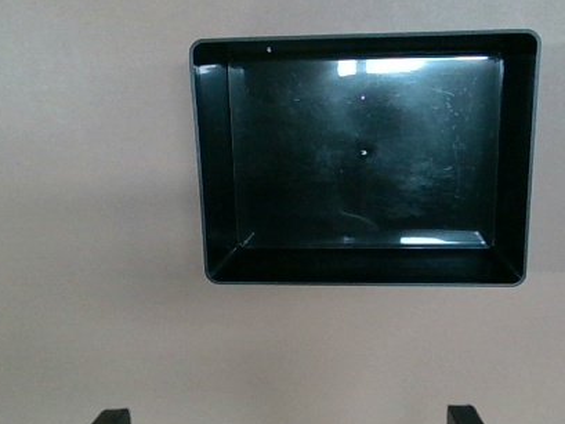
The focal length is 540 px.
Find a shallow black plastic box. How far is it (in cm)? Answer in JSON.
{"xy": [366, 159], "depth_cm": 61.2}
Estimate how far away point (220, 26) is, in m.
0.59
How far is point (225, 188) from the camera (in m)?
0.60
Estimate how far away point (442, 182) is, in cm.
61.0
